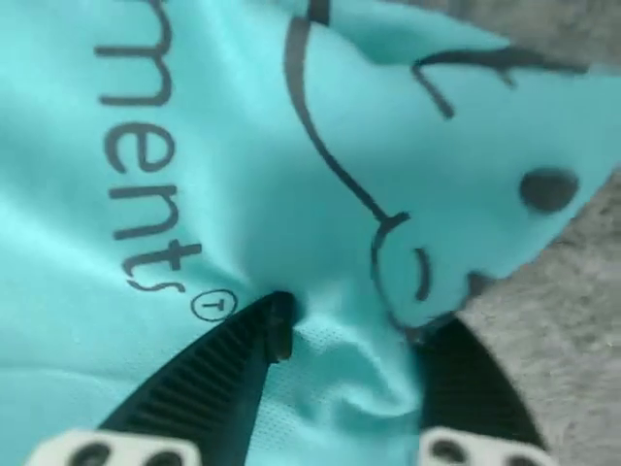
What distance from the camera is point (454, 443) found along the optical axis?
2.90 inches

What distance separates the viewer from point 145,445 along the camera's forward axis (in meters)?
0.072

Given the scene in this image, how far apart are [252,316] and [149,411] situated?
0.038 meters

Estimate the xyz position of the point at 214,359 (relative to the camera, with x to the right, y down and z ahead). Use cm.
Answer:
(-2.1, 2.9, 9.9)

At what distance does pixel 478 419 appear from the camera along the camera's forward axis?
82mm

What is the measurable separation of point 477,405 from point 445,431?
15mm

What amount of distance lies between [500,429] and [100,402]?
0.123m

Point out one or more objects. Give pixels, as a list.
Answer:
- teal shirt [244,165]

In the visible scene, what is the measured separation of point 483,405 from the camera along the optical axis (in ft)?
0.283

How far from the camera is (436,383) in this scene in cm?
9.2

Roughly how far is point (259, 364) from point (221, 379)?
1.7 centimetres

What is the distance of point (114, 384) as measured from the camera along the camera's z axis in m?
0.144

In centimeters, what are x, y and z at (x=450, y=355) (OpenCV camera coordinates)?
(3.3, 2.9, 10.2)

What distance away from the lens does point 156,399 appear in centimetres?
8.7

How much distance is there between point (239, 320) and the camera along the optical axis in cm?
11.4
